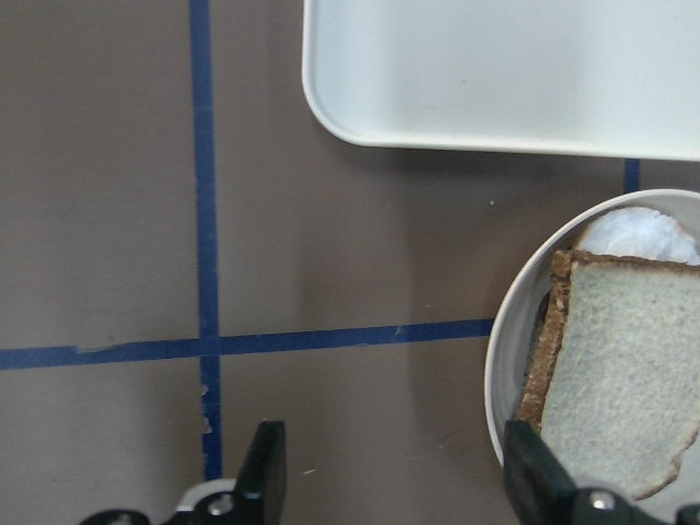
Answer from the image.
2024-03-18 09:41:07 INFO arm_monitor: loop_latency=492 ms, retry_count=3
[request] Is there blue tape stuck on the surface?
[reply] Yes, there is.
[request] Distance of point [161, 267] from the lens? No need to be exact.
[reply] About 25 cm from the camera.
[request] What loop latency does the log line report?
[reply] The log line reports a loop latency of 492 ms.
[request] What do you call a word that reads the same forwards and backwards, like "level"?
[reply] A word that reads the same in both directions is called a palindrome.
[request] distance camera the plate at [500, 366]
No need to be exact.
[reply] I'd estimate 27 cm.
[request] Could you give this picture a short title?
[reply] Gripper Above a Taped Tabletop
[request] How far does point [466, 328] lie from the point of view of this shot? No need to be exact.
[reply] Estimated at 28 cm.
[request] How far apart, point to point, are point [382, 105] and the plate at [500, 366]? No need to be exact.
[reply] Just about 15 cm.
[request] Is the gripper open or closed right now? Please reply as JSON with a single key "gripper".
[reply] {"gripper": "open"}
